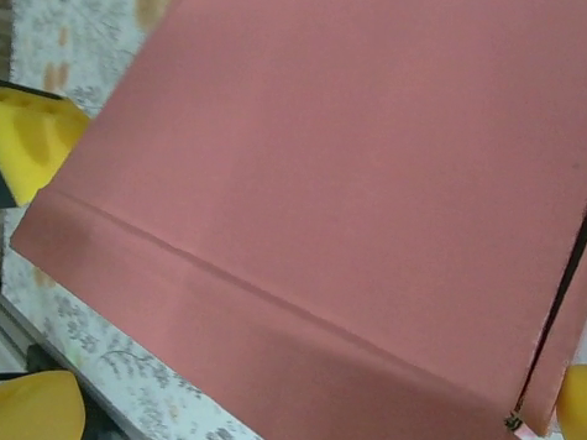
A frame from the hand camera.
The point at (425, 95) — depth? Give it in inches. A rough figure will do. Digits only.

5

The point at (50, 47) — depth? Give it in inches. A rough figure will do. Digits only.

20

The point at (15, 341) — depth? Give it in inches. A rough figure will do. Digits only.

24

The point at (0, 328) — depth? Give it in inches. A rough figure will do. Digits only.

26

The point at (115, 80) — depth? Give it in inches. A rough figure will do. Digits only.

16

The point at (454, 55) — depth? Give it in inches. A rough figure will do. Digits only.

5

Distance of the point at (178, 403) from the lens? Give it in inches. A rough figure will do. Digits only.

13

Quick check: how far is the point at (178, 403) from the point at (425, 95)? Give it in inches. A rough figure will do. Digits only.

11

